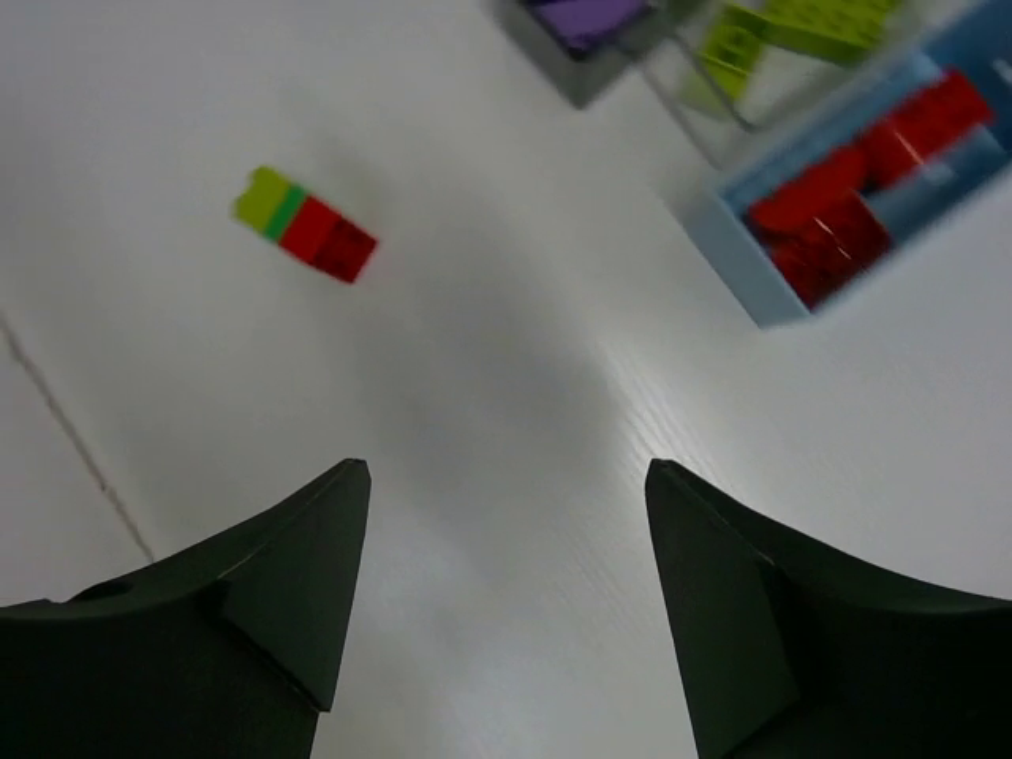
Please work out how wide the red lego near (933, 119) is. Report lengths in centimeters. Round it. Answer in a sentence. The width of the red lego near (933, 119) is 3 cm.
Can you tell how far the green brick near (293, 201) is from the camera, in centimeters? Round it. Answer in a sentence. The distance between the lens and the green brick near (293, 201) is 32 cm.
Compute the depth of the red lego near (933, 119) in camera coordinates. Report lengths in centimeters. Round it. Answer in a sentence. Seen from the camera, the red lego near (933, 119) lies at a depth of 30 cm.
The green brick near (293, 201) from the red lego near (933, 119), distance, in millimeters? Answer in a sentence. The distance of the green brick near (293, 201) from the red lego near (933, 119) is about 322 mm.
